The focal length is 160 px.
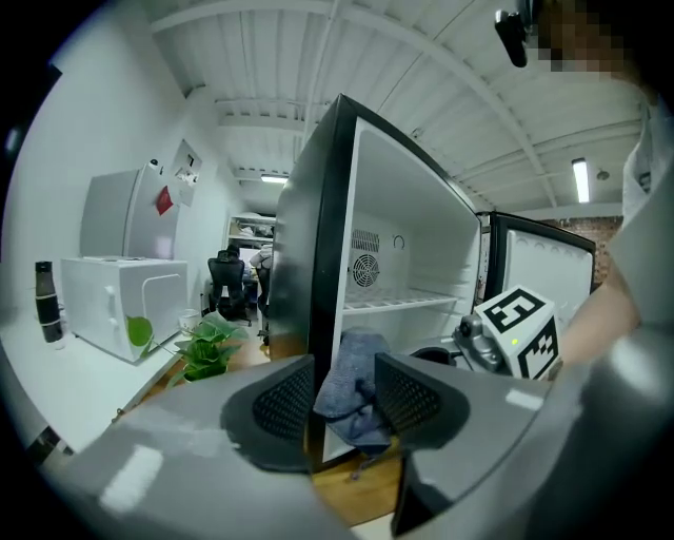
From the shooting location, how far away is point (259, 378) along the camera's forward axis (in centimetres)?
7.0

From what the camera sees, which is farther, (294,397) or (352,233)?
(352,233)

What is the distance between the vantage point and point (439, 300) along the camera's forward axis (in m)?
0.300

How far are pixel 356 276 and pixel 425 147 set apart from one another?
104.15 inches

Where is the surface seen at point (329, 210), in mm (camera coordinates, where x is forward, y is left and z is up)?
(114, 11, 48)

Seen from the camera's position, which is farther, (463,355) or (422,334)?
(422,334)

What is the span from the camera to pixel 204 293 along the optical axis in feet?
6.897

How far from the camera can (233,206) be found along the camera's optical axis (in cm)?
297.0

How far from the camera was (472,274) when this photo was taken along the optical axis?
12.71 inches

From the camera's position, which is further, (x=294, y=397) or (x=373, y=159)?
(x=373, y=159)

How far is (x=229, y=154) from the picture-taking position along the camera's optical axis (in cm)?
220.3

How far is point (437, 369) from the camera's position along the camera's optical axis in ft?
0.196

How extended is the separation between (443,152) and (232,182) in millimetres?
3943

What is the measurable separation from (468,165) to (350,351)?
3.256 metres

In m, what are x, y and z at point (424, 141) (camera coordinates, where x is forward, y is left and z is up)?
(1.725, -1.144, 1.874)

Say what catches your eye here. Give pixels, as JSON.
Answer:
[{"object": "cloth", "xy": [353, 384]}]

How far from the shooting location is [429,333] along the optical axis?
1.327 feet

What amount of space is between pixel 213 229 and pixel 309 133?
86.09 inches
